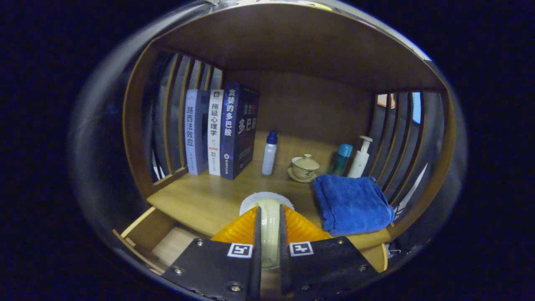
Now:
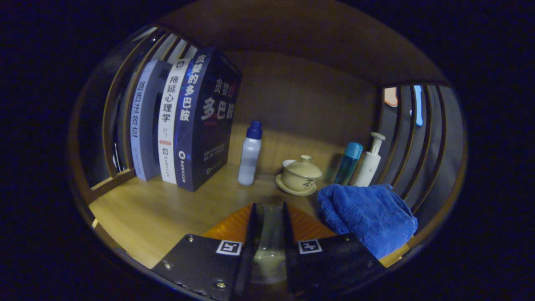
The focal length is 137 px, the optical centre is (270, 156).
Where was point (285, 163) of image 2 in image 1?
[293, 159]
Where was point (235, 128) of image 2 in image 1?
[257, 134]
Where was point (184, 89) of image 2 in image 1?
[224, 114]
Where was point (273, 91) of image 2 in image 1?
[284, 105]
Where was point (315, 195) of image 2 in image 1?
[313, 181]
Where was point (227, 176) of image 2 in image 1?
[253, 169]
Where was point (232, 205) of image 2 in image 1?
[258, 187]
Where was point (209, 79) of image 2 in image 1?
[240, 107]
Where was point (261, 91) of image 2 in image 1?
[275, 106]
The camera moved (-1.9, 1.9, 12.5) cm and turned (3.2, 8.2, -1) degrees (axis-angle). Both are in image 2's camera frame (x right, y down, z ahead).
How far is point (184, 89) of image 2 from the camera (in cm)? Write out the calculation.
Match in image 1: (224, 114)
Lens distortion: too large to triangulate
Estimated depth ~ 14.8 cm
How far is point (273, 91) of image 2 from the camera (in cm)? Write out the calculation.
Match in image 1: (284, 105)
Lens distortion: too large to triangulate
Estimated depth ~ 30.1 cm
